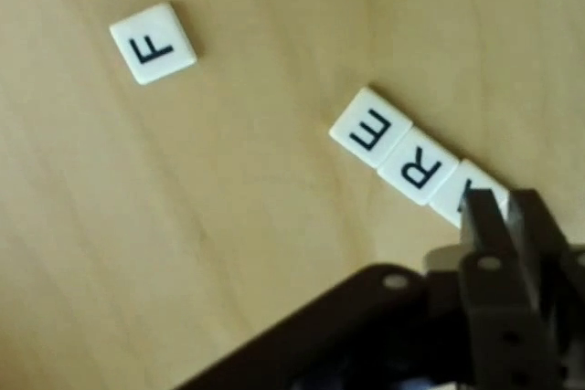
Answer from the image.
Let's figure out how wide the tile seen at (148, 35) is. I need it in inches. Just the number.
0.8

